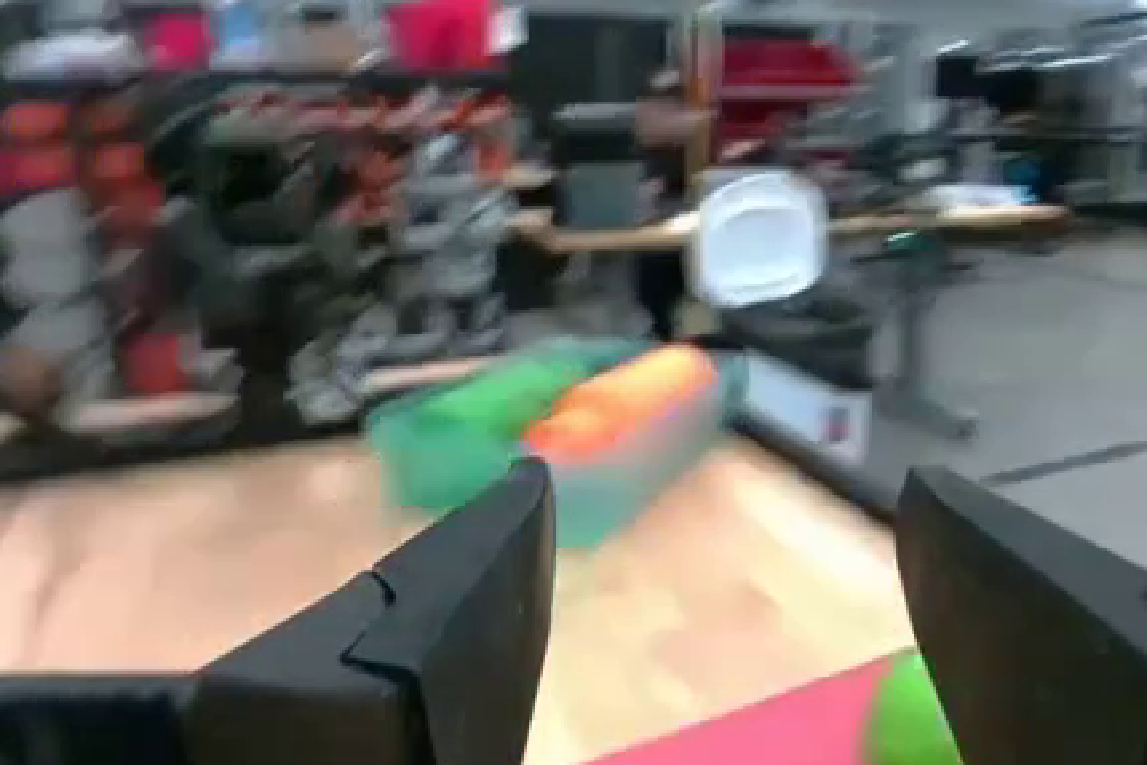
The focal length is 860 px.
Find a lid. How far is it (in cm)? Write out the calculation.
Pixel: (757, 252)
Edge pixels: (757, 175), (757, 303)
Size in pixels = 303 - 175 = 128 px
True size: about 35.7 cm
Distance from the camera = focal length * true size / size in pixels = 860 * 35.7 / 128 = 239.9 cm
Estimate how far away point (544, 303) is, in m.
4.25
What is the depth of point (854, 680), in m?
0.32
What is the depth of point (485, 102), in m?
2.29
